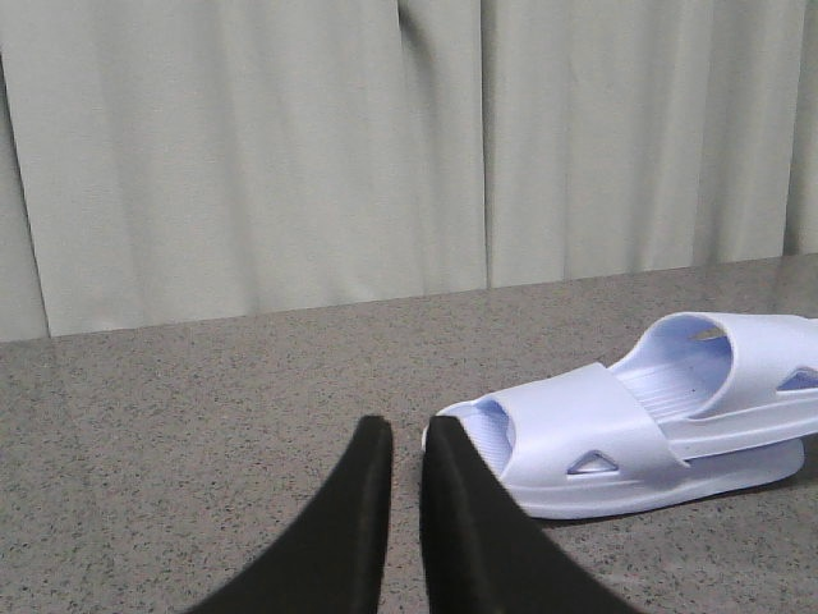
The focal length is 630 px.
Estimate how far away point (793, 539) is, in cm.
33.9
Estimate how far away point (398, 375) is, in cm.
51.4
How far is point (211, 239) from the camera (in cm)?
59.6
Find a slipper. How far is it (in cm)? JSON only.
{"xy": [703, 415], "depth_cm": 33.1}
